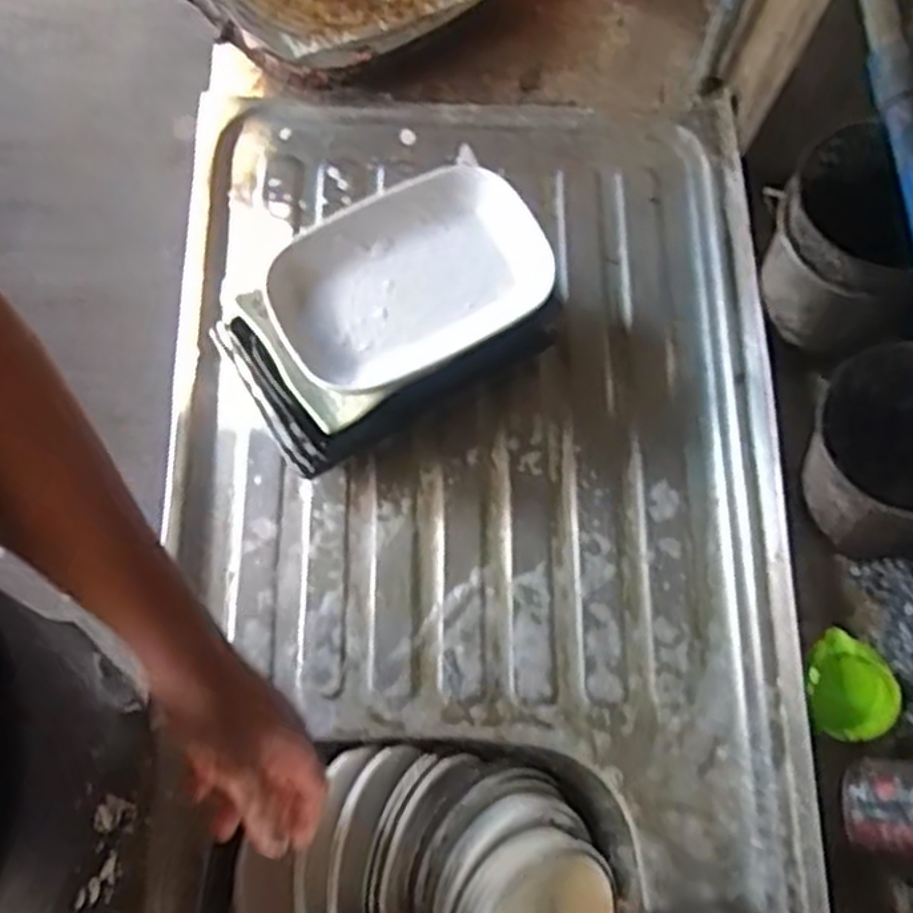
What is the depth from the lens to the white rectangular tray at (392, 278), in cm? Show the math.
Edge pixels: (283, 344), (533, 215)
Physical size parallel to the image plane ≈ 23.1 cm
Apparent size = √((533 − 283)² + (344 − 215)²) = 281 px
Focal length ≈ 940 px
Depth = focal length × physical size / apparent size = 940 × 23.1 / 281 = 77.3 cm
